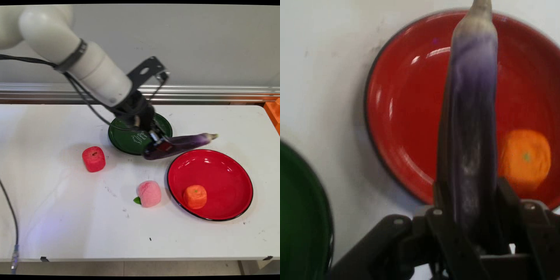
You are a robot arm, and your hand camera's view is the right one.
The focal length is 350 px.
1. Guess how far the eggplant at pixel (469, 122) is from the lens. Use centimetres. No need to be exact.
Roughly 17 cm.
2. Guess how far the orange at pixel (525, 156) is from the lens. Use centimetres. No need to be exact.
34 cm.
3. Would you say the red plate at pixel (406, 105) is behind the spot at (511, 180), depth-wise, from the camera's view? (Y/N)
Y
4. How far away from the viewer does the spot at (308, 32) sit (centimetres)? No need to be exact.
40 cm or so.
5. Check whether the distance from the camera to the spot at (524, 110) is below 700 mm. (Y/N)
Y
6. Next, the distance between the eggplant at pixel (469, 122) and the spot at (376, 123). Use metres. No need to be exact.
Around 0.19 m, point to point.
